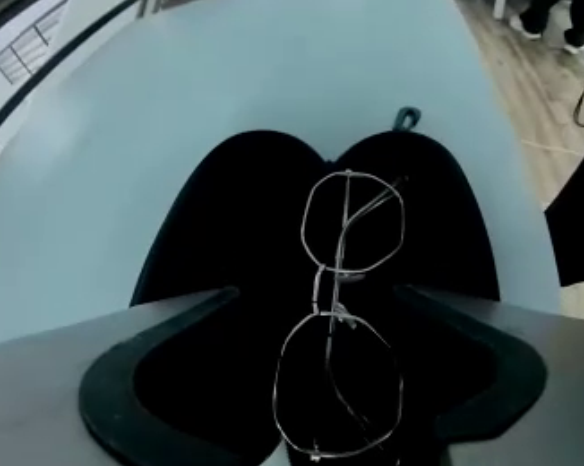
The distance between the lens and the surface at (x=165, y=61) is 14.2 inches.
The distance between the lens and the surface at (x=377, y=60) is 9.1 inches.
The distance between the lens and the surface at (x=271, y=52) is 11.3 inches.
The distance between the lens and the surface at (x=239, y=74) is 11.3 inches.
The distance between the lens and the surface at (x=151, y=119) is 11.6 inches.
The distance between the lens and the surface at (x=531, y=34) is 38.4 inches.
